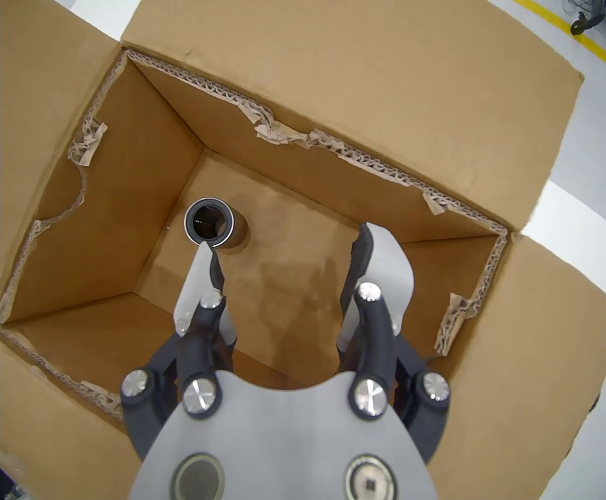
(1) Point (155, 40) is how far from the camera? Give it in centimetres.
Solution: 14.4
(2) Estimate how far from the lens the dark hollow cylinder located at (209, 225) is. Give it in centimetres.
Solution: 25.6
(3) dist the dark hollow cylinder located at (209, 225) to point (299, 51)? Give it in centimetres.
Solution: 18.6
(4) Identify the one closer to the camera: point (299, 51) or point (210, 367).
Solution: point (210, 367)
